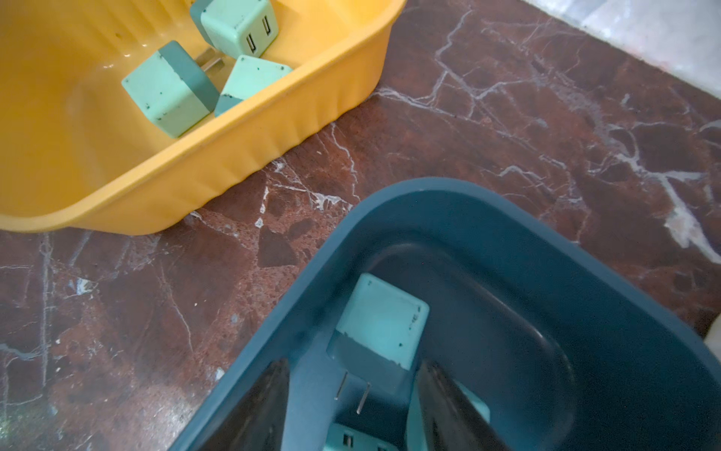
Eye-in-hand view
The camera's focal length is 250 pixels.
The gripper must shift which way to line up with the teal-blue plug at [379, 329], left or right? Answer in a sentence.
With respect to the fingers, the teal-blue plug at [379, 329] is located on the right.
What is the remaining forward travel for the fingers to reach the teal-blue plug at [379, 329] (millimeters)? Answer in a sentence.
Along the gripper's pointing direction, the teal-blue plug at [379, 329] lies ahead of the fingertips by 31 millimeters.
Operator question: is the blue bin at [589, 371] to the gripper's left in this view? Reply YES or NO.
NO.
